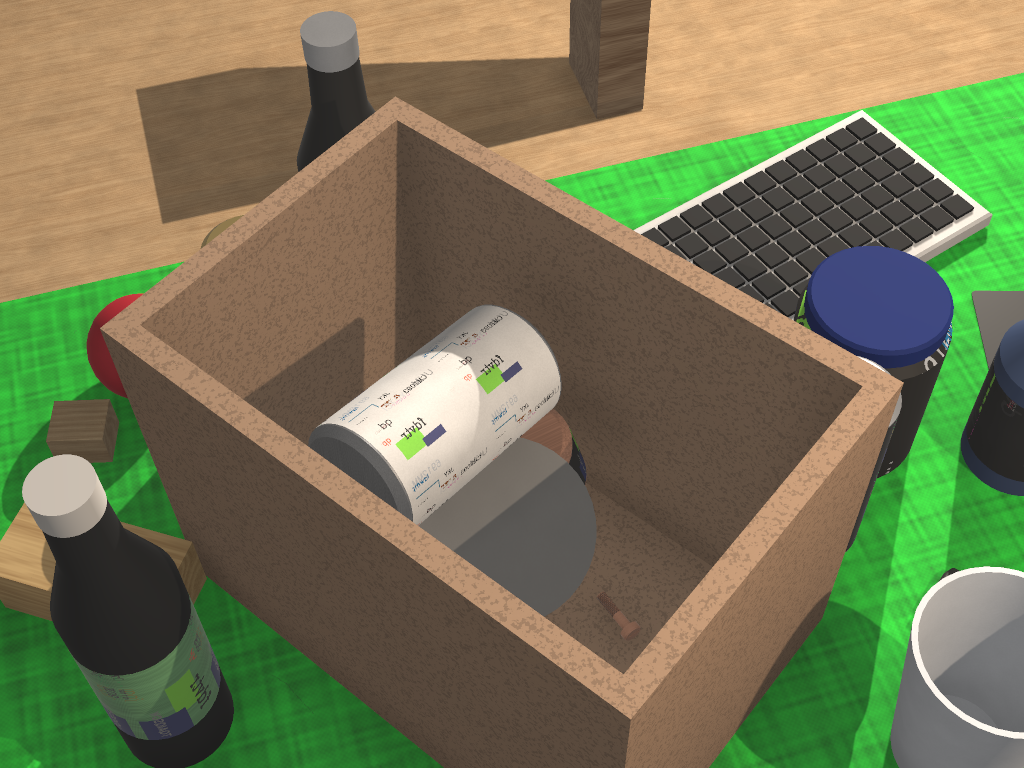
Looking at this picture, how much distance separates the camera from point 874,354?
2.405ft

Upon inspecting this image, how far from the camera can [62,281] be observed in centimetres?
214.5

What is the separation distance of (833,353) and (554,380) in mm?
145

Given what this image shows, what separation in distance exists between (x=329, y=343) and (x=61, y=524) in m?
0.237

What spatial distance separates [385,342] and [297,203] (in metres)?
0.157

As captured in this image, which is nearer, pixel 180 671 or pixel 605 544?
pixel 180 671

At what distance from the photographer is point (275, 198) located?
2.218 ft

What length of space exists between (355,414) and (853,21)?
2.088 meters

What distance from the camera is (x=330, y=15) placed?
2.438 ft

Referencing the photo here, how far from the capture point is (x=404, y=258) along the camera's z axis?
0.785 m

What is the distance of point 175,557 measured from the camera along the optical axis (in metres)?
0.760

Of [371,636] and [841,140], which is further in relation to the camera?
[841,140]

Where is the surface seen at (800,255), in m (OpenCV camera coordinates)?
(0.192, -0.086, 0.919)

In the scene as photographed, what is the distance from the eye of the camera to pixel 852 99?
236.4 centimetres

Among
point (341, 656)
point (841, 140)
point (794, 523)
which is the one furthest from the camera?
point (841, 140)

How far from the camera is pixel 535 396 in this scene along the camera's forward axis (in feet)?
2.232

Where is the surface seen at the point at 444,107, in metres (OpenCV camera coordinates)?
(-0.116, -0.475, 2.370)
